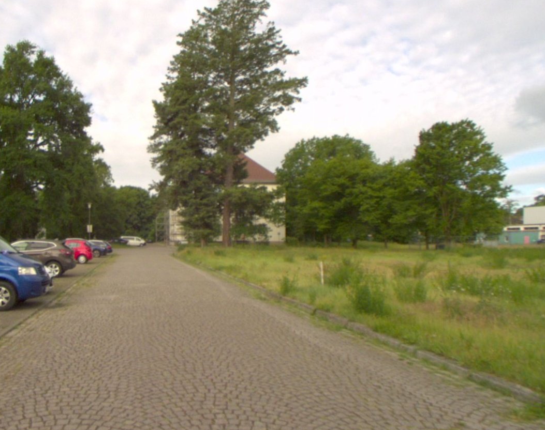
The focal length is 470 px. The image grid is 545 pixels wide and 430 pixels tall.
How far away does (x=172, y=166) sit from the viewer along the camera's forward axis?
50965 mm

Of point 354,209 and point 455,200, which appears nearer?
point 455,200

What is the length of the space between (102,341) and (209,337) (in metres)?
1.91

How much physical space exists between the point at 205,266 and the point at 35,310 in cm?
1725

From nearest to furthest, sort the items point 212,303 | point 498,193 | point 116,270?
1. point 212,303
2. point 116,270
3. point 498,193

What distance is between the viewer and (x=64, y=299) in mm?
12414

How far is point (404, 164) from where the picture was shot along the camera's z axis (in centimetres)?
5643

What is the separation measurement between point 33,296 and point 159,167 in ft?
158

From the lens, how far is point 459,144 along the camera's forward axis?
146ft

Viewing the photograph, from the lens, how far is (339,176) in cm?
5922

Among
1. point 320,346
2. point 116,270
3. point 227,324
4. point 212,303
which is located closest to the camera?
point 320,346

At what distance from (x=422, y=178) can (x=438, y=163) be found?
1632mm

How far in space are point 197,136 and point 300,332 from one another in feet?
142

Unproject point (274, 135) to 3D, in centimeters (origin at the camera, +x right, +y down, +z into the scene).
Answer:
(-41, -908, 5696)

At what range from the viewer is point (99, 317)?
9318 mm

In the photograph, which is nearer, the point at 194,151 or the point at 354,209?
the point at 194,151

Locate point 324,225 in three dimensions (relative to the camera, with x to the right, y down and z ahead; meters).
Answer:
(5.33, 1.34, 59.15)

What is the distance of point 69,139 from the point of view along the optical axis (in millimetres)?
55325

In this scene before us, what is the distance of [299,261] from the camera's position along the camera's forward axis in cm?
3441

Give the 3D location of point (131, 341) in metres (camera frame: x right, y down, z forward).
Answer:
(-2.23, 2.00, 7.04)

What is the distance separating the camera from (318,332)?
970 centimetres

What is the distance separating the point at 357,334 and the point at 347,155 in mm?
66685
